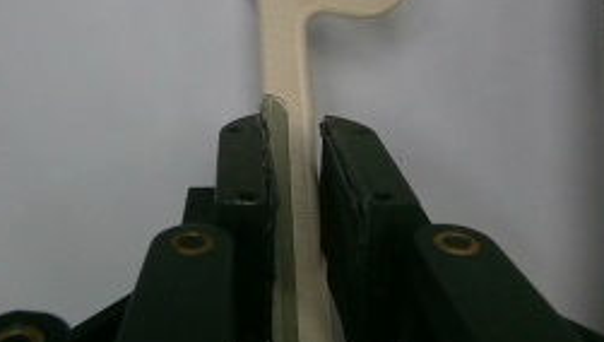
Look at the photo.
<question>How much farther from the viewer is the spot at (441, 143) than the spot at (186, 251) (centimetres)? Tell me briefly.</question>
<answer>Depth difference is 5.9 cm.</answer>
<question>the depth at the spot at (15, 280) (centimetres)? Tell me briefly.</question>
<answer>Around 11.3 cm.</answer>
<question>What's the distance to the spot at (15, 237) from the camera position (centimetres)? Tell me briefly.</question>
<answer>11.6 cm from the camera.</answer>
<question>What is the distance between the camera and the spot at (590, 54) (centimetres)? Tell me briefly.</question>
<answer>I'd estimate 13.0 cm.</answer>
<question>Tell me the distance from the camera to the spot at (561, 121). [centimetres] Tell me briefly.</question>
<answer>Roughly 12.6 cm from the viewpoint.</answer>
<question>Looking at this photo, what's the depth of the spot at (176, 1) (centimetres)? Tell me briefly.</question>
<answer>About 13.2 cm.</answer>
<question>Let me check the distance from the spot at (590, 54) to the spot at (15, 280). [centimetres] Tell me briefly.</question>
<answer>It comes to 14.4 cm.</answer>
